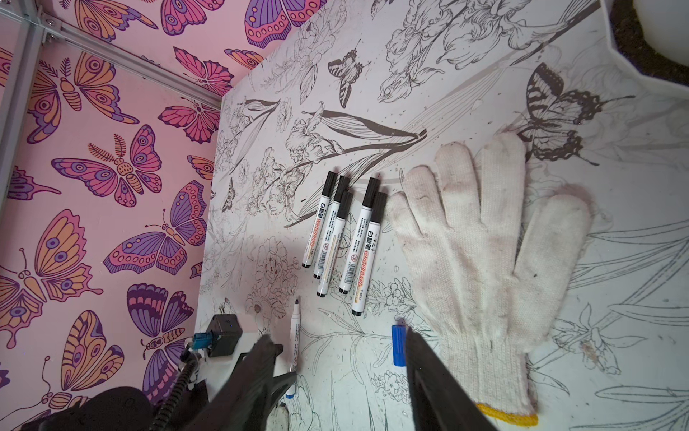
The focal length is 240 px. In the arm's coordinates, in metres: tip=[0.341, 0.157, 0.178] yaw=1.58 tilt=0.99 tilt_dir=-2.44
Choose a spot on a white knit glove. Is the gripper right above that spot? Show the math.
White knit glove: pixel (489, 300)
Spot straight below the gripper: (472, 310)
Gap right in the picture ≈ 0.014 m
Gap up in the picture ≈ 0.009 m
Picture right, in the arm's axes = (cos(yaw), sin(yaw)) = (cos(1.58), sin(1.58)) = (-0.009, 1.000)
Picture up, in the arm's axes = (-sin(yaw), cos(yaw)) = (-1.000, -0.009)
Move = gap right * picture right + gap up * picture up = 0.014 * (-0.009, 1.000) + 0.009 * (-1.000, -0.009) = (-0.009, 0.014) m
Goal = tip + move = (0.341, 0.157) + (-0.009, 0.014) = (0.332, 0.171) m
Length of the move = sqrt((-0.009)^2 + 0.014^2) = 0.017 m
Lined up (within 0.02 m)? 0.017 < 0.02, so yes
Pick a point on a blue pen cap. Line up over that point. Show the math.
Blue pen cap: pixel (398, 328)
Spot straight below the gripper: (472, 310)
Gap right in the picture ≈ -0.070 m
Gap up in the picture ≈ -0.022 m
Picture right, in the arm's axes = (cos(yaw), sin(yaw)) = (cos(1.58), sin(1.58)) = (-0.009, 1.000)
Picture up, in the arm's axes = (-sin(yaw), cos(yaw)) = (-1.000, -0.009)
Move = gap right * picture right + gap up * picture up = -0.070 * (-0.009, 1.000) + (-0.022) * (-1.000, -0.009) = (0.023, -0.070) m
Goal = tip + move = (0.341, 0.157) + (0.023, -0.070) = (0.364, 0.087) m
Length of the move = sqrt(0.023^2 + (-0.070)^2) = 0.074 m
Lined up before moving (within 0.02 m)? 0.074 >= 0.02, so no
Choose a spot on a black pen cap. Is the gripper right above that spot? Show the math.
Black pen cap: pixel (381, 198)
Spot straight below the gripper: (472, 310)
Gap right in the picture ≈ -0.082 m
Gap up in the picture ≈ 0.108 m
Picture right, in the arm's axes = (cos(yaw), sin(yaw)) = (cos(1.58), sin(1.58)) = (-0.009, 1.000)
Picture up, in the arm's axes = (-sin(yaw), cos(yaw)) = (-1.000, -0.009)
Move = gap right * picture right + gap up * picture up = -0.082 * (-0.009, 1.000) + 0.108 * (-1.000, -0.009) = (-0.107, -0.083) m
Goal = tip + move = (0.341, 0.157) + (-0.107, -0.083) = (0.234, 0.074) m
Length of the move = sqrt((-0.107)^2 + (-0.083)^2) = 0.135 m
Lined up (within 0.02 m)? 0.135 >= 0.02, so no
